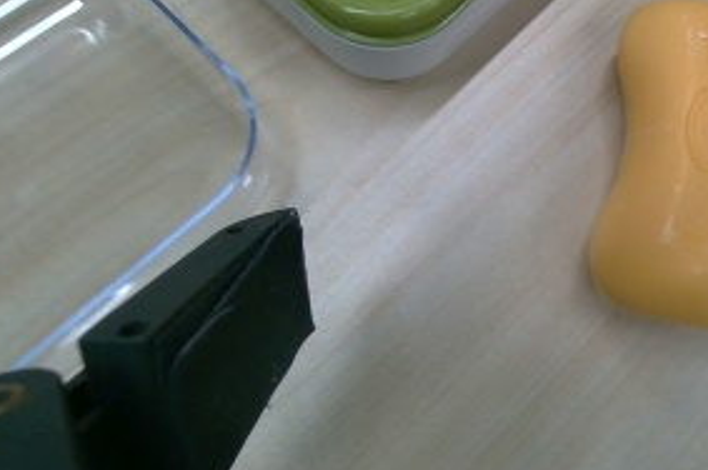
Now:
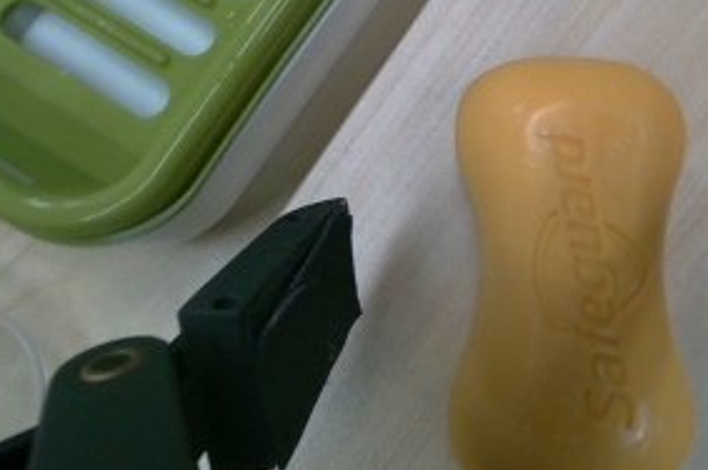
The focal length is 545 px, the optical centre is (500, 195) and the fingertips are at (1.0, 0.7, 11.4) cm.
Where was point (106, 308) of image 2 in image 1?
[315, 127]
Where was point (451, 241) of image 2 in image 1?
[592, 133]
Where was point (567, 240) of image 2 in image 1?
out of view
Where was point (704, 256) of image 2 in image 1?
out of view
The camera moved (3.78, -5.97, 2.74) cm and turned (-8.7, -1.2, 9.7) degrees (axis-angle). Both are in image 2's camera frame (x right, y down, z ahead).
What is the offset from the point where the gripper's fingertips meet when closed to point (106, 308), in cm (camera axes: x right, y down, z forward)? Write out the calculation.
In image 1: (315, 127)
Lens distortion: small
Corrected for the turn = (315, 127) rotated by (8.7, 1.2, -9.7) degrees = (307, 74)
Shift in y = 74 - 308 = -234 px
Pixels from centre = 74 - 195 = -121 px
Depth = (focal length * move down - pixels from centre * move ahead) / shift = (545 * (-5.97) - (-121) * 2.74) / (-234) = (-3253.65 - (-331.54)) / (-234) = -2922.11 / (-234) = 12.5 cm
Right of the camera ~ -9.2 cm
Down from the camera ~ 2.6 cm
From the fingertips = (right, down, depth) - fingertips = (-9.2, 2.6, 12.5) - (1.0, 0.7, 11.4) = (-10.2, 1.9, 1.1) cm
Is that point where the fingertips would close? no
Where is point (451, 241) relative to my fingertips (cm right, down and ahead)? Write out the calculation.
In image 1: (592, 133)
Lens distortion: small
Corrected for the turn = (592, 133) rotated by (8.7, 1.2, -9.7) degrees = (588, 31)
Shift in y = 31 - 241 = -210 px
Pixels from centre = 31 - 195 = -164 px
Depth = (focal length * move down - pixels from centre * move ahead) / shift = (545 * (-5.97) - (-164) * 2.74) / (-210) = (-3253.65 - (-449.36)) / (-210) = -2804.29 / (-210) = 13.4 cm
Right of the camera = (x - centre x) * depth / focal length = (451 - 500) * 13.4 / 545 = -1.2 cm
Down from the camera = (y - centre y) * depth / focal length = (241 - 195) * 13.4 / 545 = 1.1 cm
From the fingertips = (right, down, depth) - fingertips = (-1.2, 1.1, 13.4) - (1.0, 0.7, 11.4) = (-2.2, 0.4, 2.0) cm
Is that point where the fingertips would close? no
